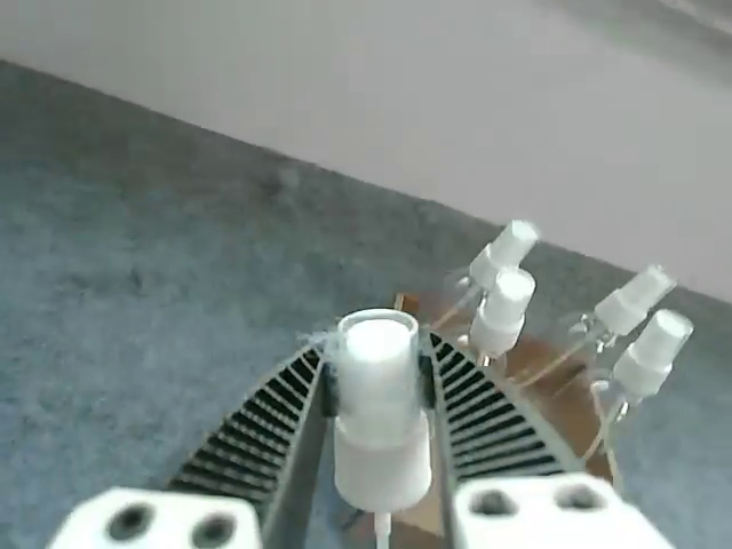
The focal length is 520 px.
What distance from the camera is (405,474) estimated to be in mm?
129

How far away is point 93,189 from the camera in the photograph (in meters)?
0.450

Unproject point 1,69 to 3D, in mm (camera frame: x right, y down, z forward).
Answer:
(-376, -210, 532)

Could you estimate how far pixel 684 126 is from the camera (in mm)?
547

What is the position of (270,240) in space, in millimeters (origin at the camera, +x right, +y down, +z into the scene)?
(-88, -29, 484)

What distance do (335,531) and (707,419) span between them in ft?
1.369

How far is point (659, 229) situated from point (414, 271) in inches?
13.22

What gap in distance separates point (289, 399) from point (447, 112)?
1.608 feet

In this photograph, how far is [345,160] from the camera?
59.1cm

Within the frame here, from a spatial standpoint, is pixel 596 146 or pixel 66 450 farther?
pixel 596 146

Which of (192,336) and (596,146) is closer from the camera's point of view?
(192,336)

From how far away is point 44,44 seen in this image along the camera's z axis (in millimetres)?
525

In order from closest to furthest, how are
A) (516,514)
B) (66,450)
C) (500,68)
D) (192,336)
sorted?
(516,514), (66,450), (192,336), (500,68)

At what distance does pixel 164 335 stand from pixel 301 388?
0.282m

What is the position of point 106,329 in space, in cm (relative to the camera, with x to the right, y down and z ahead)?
(-17.5, 4.0, 35.3)

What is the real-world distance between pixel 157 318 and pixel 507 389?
0.323m

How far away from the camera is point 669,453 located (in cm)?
45.8

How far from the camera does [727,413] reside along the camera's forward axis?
20.94 inches

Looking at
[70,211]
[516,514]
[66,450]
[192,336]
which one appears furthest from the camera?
[70,211]

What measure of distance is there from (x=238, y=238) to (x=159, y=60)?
215 mm

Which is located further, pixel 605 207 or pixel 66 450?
pixel 605 207

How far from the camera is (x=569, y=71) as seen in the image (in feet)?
1.693

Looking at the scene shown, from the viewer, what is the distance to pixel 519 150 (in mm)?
572
